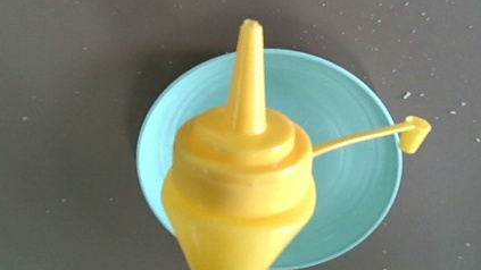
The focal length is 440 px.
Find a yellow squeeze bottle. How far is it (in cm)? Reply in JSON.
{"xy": [239, 192], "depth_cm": 11.2}
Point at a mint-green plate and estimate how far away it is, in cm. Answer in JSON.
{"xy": [313, 90], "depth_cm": 31.8}
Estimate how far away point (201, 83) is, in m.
0.31
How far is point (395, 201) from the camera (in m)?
0.37
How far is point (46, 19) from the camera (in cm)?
31.4
